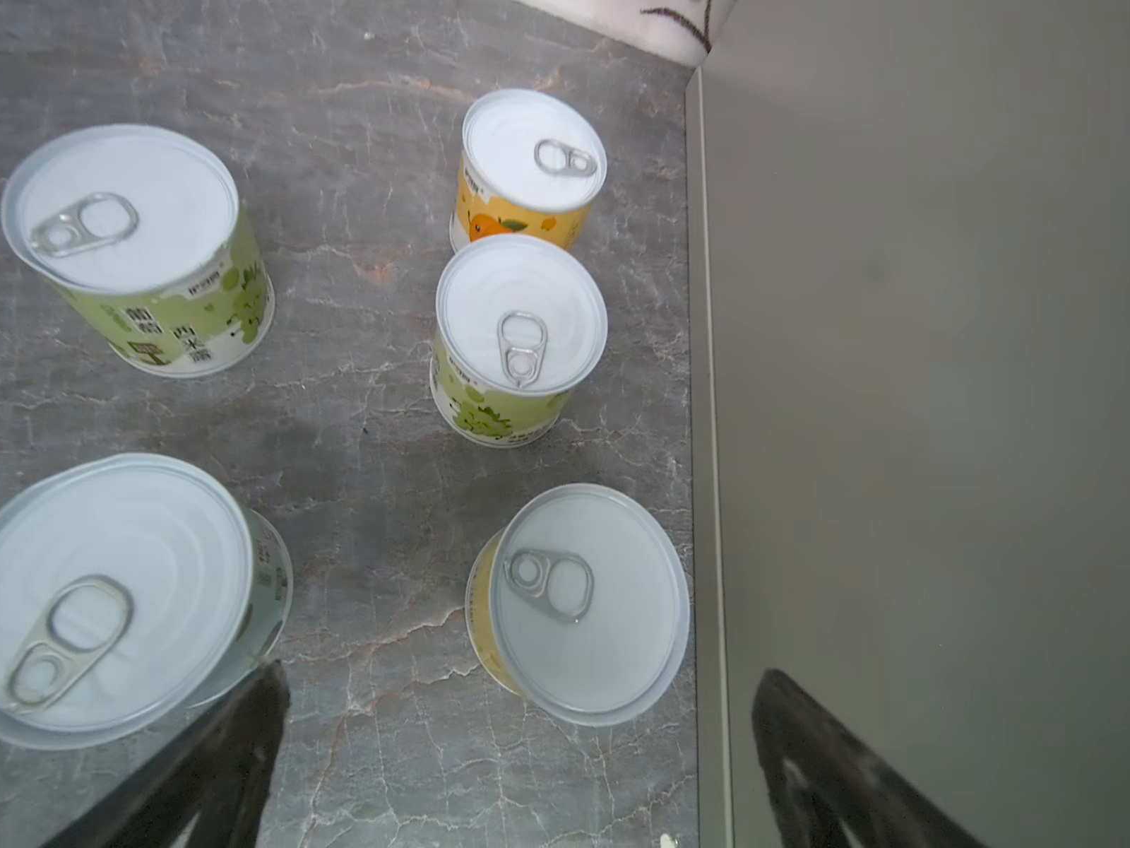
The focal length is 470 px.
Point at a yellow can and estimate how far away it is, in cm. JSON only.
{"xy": [534, 160], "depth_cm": 23.8}
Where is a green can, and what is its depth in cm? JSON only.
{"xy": [126, 219], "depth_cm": 17.7}
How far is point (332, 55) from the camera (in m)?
0.312
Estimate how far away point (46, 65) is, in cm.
26.1
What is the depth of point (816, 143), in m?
0.220
